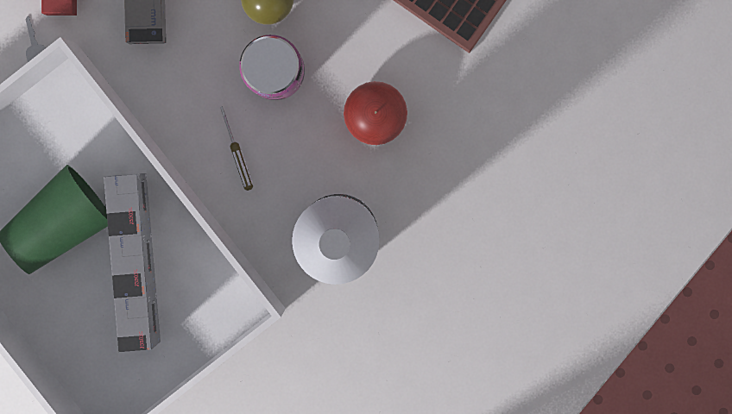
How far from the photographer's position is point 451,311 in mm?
2158

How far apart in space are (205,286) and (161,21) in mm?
302

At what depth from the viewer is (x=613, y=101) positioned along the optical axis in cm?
215.3

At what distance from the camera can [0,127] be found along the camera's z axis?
215.0 centimetres

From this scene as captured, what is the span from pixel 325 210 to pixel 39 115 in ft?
1.396

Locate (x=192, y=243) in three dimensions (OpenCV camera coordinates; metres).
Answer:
(-0.196, 0.041, 2.154)

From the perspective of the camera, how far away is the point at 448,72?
2.152 metres

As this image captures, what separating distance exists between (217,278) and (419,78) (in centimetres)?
32.1

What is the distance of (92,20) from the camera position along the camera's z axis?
2.151 metres

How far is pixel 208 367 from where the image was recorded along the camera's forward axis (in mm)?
2040

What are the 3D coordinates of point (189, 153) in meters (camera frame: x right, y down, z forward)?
(-0.199, -0.061, 2.154)

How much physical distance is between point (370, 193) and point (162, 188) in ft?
0.770

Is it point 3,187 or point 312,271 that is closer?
point 312,271

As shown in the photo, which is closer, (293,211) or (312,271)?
(312,271)

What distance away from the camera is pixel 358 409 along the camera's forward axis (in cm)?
216.1

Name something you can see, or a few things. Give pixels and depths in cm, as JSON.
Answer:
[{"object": "box", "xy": [132, 261], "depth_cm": 206.5}, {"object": "bottle", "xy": [336, 239], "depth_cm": 184.5}]

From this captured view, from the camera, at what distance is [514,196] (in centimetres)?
215.5
